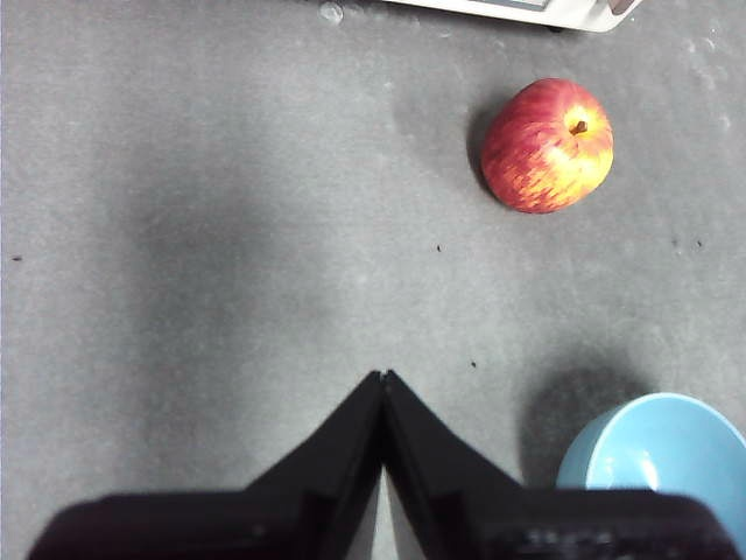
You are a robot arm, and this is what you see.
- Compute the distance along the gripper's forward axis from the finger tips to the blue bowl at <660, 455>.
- 15.5 cm
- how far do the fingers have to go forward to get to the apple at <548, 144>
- 19.5 cm
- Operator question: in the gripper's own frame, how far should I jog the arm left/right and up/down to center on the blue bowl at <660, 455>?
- 16.4 cm to the right, then 13.7 cm down
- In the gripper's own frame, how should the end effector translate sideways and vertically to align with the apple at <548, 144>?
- 9.1 cm to the right, then 3.9 cm up
